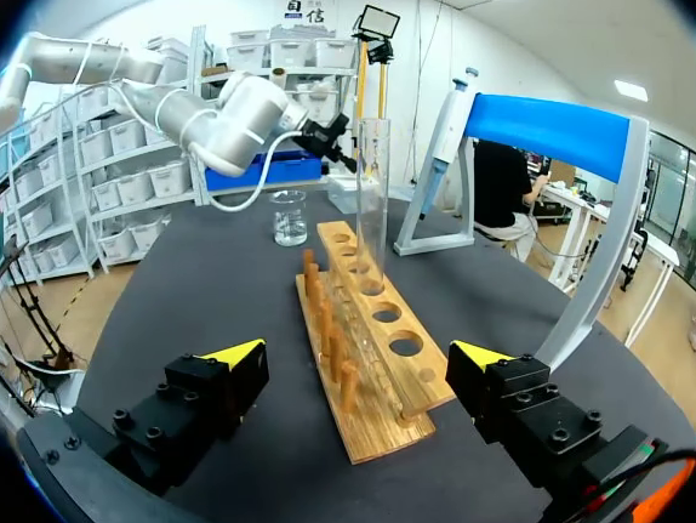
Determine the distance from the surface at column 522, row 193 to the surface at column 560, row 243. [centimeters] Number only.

175.3

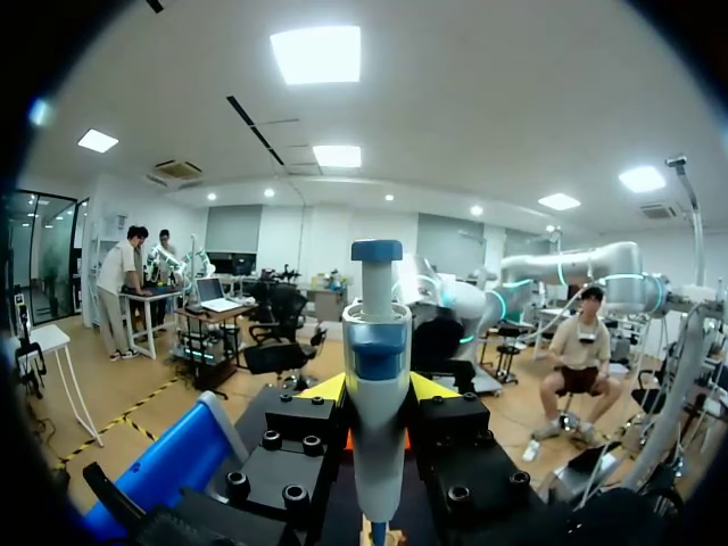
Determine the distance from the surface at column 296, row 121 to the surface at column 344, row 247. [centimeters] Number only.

330.6

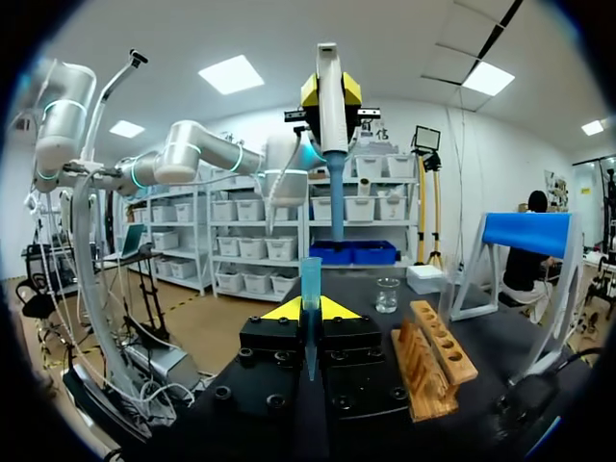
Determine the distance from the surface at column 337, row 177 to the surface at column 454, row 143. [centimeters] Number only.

296.5

